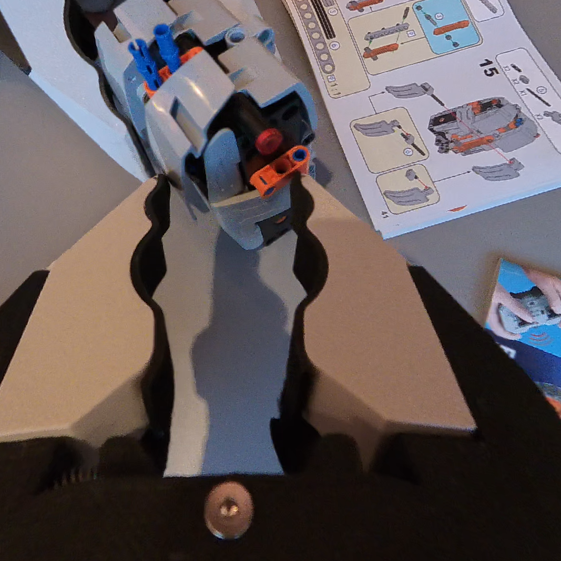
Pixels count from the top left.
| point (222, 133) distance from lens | 11.6 cm |
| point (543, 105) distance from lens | 23.6 cm |
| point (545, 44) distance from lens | 24.6 cm |
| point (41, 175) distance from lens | 24.2 cm |
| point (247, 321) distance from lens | 21.7 cm |
